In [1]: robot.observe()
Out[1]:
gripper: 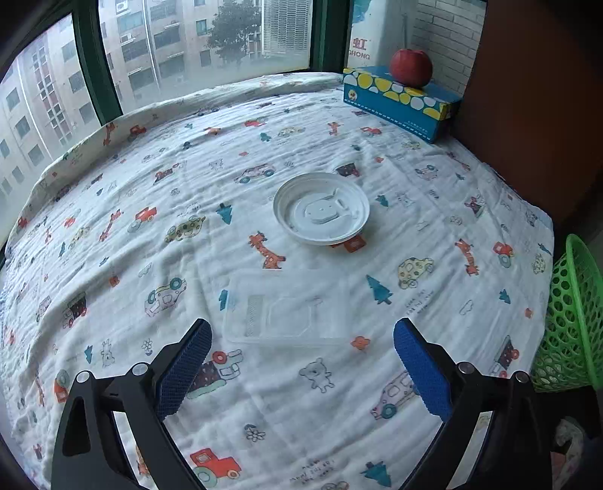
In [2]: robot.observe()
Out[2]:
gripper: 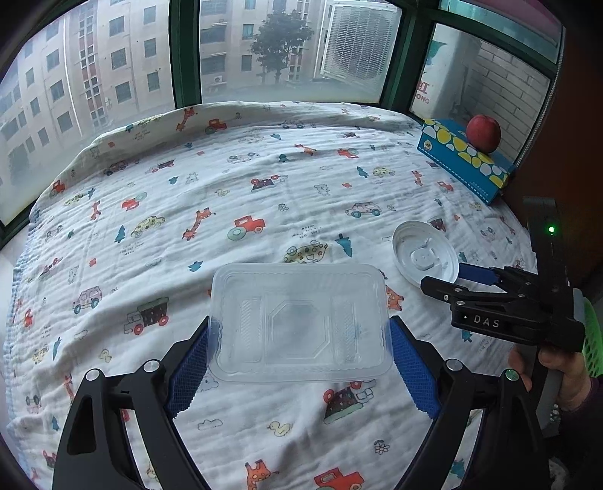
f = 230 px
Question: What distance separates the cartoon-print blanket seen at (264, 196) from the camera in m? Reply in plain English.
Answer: The cartoon-print blanket seen at (264, 196) is at a depth of 0.298 m.

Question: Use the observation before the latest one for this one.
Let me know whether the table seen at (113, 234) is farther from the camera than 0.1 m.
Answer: Yes.

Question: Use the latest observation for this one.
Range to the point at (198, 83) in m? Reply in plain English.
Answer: From where the picture was taken, the point at (198, 83) is about 0.330 m away.

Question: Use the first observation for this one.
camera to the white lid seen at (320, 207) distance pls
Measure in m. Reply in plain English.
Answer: The range from the camera to the white lid seen at (320, 207) is 0.239 m.

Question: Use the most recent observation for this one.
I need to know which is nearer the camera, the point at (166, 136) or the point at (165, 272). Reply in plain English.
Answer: Between the point at (165, 272) and the point at (166, 136), the nearer to the camera turns out to be the point at (165, 272).

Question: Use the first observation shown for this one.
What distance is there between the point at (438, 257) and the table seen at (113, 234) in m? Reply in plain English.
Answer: The direct distance between the point at (438, 257) and the table seen at (113, 234) works out to 0.387 m.

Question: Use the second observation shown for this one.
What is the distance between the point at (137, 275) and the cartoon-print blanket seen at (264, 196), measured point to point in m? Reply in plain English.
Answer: The actual distance between the point at (137, 275) and the cartoon-print blanket seen at (264, 196) is close to 0.187 m.

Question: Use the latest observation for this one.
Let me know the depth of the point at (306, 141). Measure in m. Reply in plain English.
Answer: Along the camera's viewing axis, the point at (306, 141) is 0.409 m out.

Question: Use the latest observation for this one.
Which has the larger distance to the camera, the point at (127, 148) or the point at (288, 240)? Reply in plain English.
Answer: Of the pair the point at (127, 148) and the point at (288, 240), the one farther out is the point at (127, 148).

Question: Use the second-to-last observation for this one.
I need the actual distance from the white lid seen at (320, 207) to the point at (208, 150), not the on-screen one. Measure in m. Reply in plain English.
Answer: From the white lid seen at (320, 207) to the point at (208, 150) it is 0.212 m.

